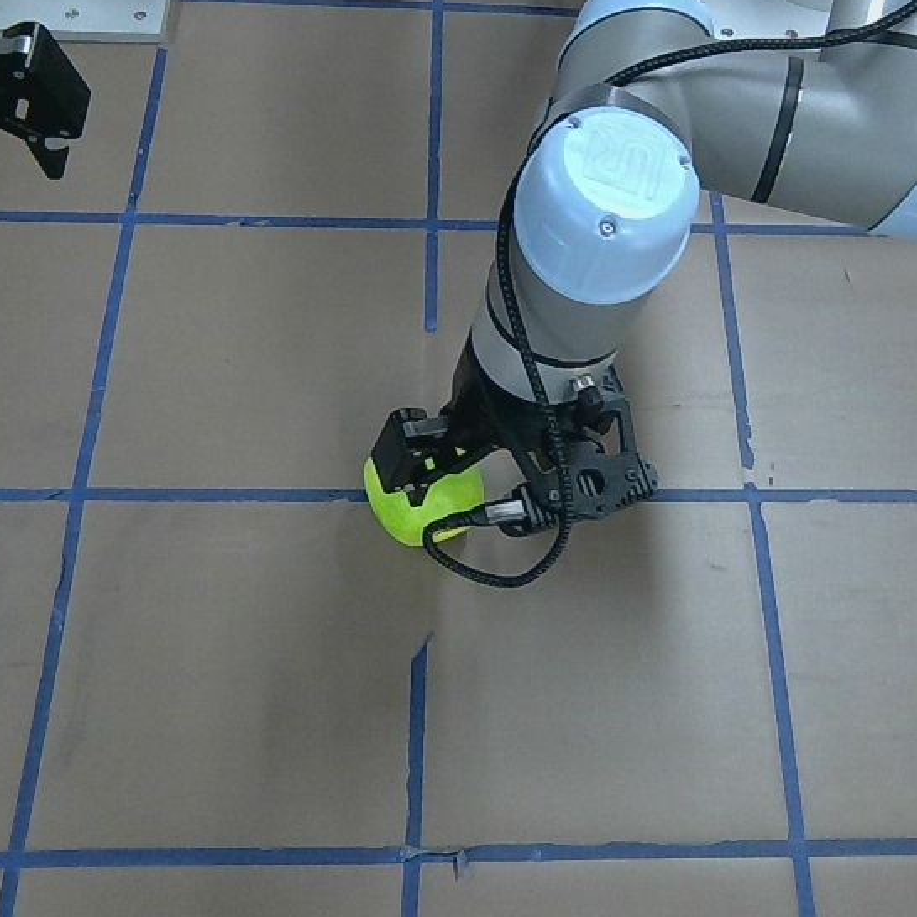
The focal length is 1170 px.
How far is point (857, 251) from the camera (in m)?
0.976
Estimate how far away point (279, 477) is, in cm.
85.5
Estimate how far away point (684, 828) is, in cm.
74.8
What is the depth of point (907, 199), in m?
0.562
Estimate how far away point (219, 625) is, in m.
0.800
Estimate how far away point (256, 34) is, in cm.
106.2
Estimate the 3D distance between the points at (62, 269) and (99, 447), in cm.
16.3
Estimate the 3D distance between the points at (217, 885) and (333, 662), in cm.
14.9
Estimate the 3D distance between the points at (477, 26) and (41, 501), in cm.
56.2
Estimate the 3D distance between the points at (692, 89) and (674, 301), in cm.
39.7
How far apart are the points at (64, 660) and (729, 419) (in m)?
0.503
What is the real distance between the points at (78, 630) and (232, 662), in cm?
10.9
